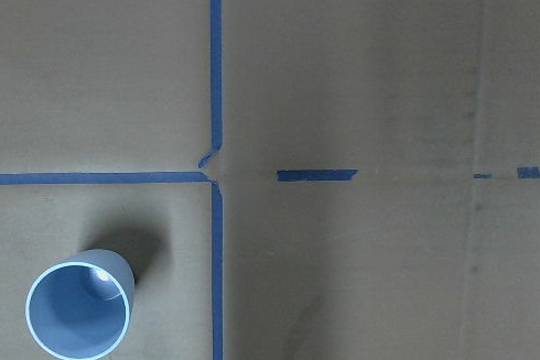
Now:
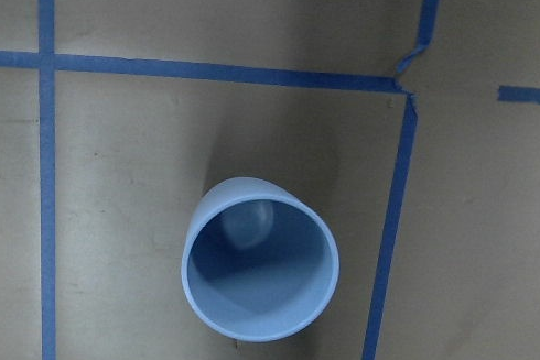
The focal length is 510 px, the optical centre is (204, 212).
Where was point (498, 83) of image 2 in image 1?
[276, 169]
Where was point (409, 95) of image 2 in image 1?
[213, 182]
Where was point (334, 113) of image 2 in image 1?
[162, 199]
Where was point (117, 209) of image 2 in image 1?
[16, 278]
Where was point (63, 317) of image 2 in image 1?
out of view
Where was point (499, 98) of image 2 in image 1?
[279, 179]
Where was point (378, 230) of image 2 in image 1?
[208, 280]
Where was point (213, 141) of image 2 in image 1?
[79, 225]
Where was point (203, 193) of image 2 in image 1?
hidden
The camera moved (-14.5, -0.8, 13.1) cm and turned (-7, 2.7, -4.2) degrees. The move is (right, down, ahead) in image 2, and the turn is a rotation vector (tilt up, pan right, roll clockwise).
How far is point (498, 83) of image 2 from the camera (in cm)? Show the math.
In image 1: (276, 169)
Lens distortion: small
With the camera's turn undone = (276, 169) rotated by (7, -2.7, 4.2) degrees = (258, 110)
Shift in x = 258 - 498 = -240 px
Pixels from centre = 258 - 204 = 54 px
Depth = (focal length * move right - pixels from centre * move ahead) / shift = (510 * (-14.5) - 54 * 13.1) / (-240) = (-7395 - 707.4) / (-240) = -8102.4 / (-240) = 33.8 cm
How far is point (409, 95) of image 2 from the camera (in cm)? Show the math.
In image 1: (213, 182)
Lens distortion: small
With the camera's turn undone = (213, 182) rotated by (7, -2.7, 4.2) degrees = (193, 119)
Shift in x = 193 - 409 = -216 px
Pixels from centre = 193 - 204 = -11 px
Depth = (focal length * move right - pixels from centre * move ahead) / shift = (510 * (-14.5) - (-11) * 13.1) / (-216) = (-7395 - (-144.1)) / (-216) = -7250.9 / (-216) = 33.6 cm
